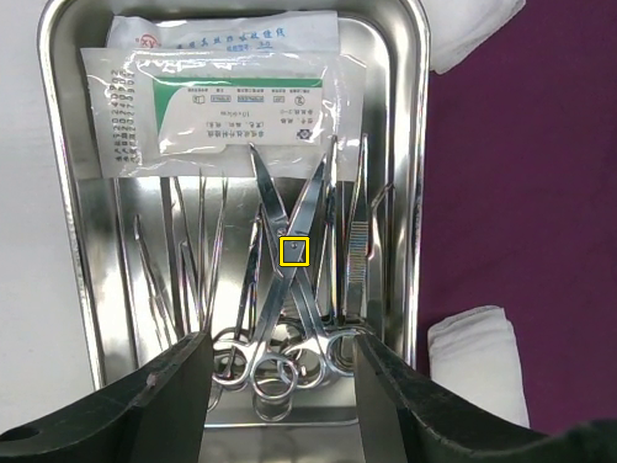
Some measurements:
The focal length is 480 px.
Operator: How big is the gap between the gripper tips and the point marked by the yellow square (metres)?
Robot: 0.106
